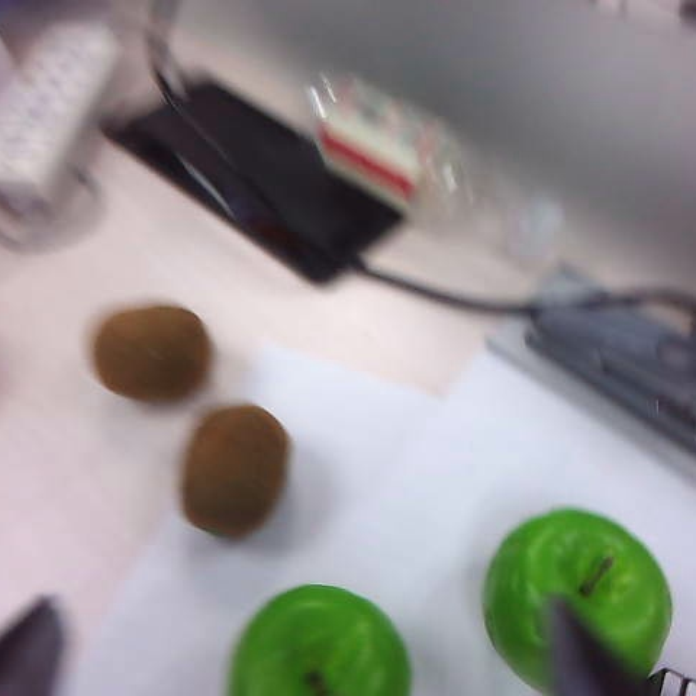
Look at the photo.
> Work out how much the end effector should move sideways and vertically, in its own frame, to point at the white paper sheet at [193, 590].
Shift 8.5 cm to the left and 21.2 cm down.
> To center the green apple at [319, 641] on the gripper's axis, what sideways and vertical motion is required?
In the end effector's frame, pointing the fingers straight at the green apple at [319, 641] calls for a shift of 1.2 cm to the left and 16.0 cm down.
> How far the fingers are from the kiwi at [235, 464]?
About 25.0 cm from the kiwi at [235, 464].
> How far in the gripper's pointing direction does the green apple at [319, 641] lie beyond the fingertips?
It's 10.3 cm.
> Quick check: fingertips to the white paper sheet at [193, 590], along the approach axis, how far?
Close to 16.7 cm.
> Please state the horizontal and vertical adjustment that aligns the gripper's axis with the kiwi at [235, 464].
The in-plane displacement from the gripper axis to the kiwi at [235, 464] amounts to 6.1 cm to the left and 14.7 cm down.
